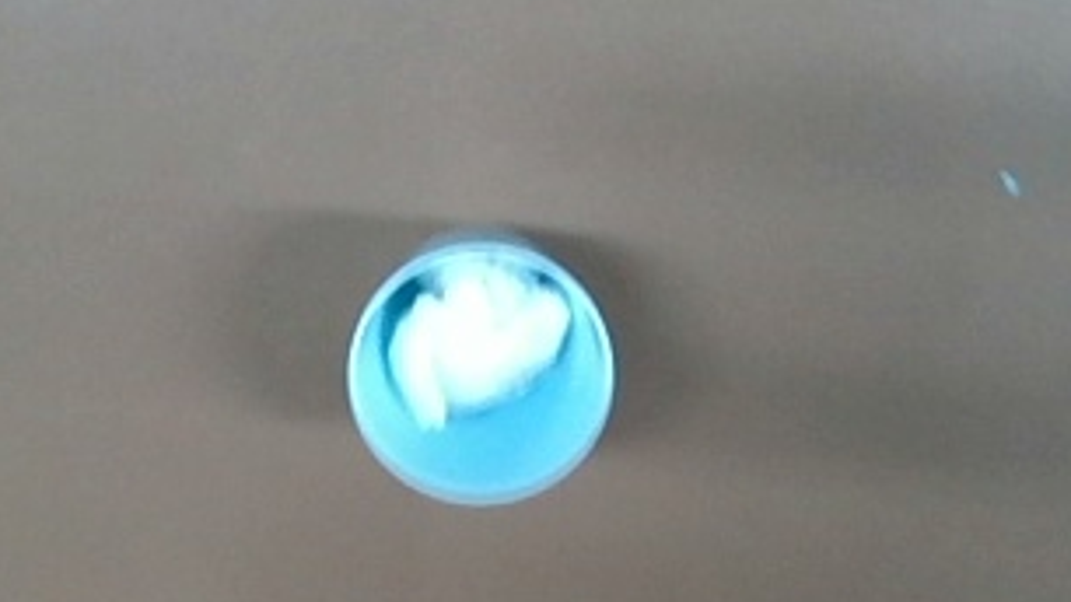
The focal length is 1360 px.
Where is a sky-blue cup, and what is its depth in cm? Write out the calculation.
Location: (498, 449)
Edges: (387, 280), (575, 468)
Apparent span = √((575 − 387)² + (468 − 280)²) = 266 px
Real span ≈ 8.7 cm
Distance = focal length × real span ÷ apparent span = 1360 × 8.7 ÷ 266 = 44.5 cm
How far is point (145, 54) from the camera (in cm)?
45.2
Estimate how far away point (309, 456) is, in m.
0.491
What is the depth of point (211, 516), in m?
0.498
